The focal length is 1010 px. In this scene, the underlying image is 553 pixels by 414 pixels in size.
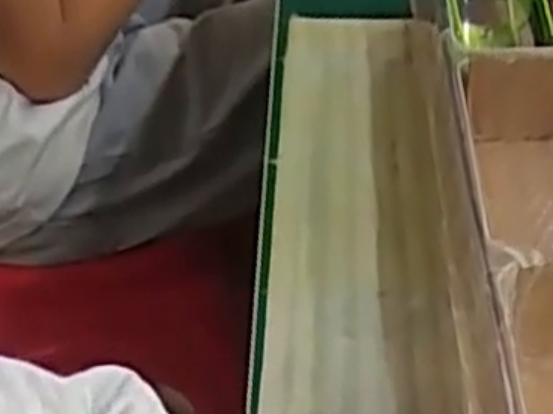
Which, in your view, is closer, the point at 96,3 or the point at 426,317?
the point at 426,317

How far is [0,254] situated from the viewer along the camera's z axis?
0.858m

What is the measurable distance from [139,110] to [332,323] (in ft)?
1.414

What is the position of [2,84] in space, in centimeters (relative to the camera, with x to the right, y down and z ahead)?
(-19.8, -8.8, 78.1)

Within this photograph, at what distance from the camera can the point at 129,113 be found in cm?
80.6

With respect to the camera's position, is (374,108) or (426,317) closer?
(426,317)

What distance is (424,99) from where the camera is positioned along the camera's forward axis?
1.670ft

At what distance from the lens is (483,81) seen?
483 mm

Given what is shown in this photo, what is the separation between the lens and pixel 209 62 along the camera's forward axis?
31.98 inches

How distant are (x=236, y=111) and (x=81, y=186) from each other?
5.24 inches

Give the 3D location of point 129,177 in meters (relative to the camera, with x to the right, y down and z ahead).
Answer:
(-0.113, -0.022, 0.815)

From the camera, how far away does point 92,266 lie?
0.883 meters

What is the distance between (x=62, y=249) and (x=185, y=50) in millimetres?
196

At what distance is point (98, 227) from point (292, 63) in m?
0.335

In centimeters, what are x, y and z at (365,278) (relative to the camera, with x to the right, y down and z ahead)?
(3.8, 3.0, 42.9)

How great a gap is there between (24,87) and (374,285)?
469 millimetres

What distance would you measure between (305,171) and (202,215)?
38.3cm

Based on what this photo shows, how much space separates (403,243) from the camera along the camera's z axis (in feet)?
1.457

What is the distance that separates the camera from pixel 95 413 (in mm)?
287

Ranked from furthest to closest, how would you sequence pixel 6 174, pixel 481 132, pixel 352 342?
pixel 6 174 → pixel 481 132 → pixel 352 342

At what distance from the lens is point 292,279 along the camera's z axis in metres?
0.431

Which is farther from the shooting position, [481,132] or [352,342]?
[481,132]

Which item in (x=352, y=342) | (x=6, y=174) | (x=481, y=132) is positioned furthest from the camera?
(x=6, y=174)
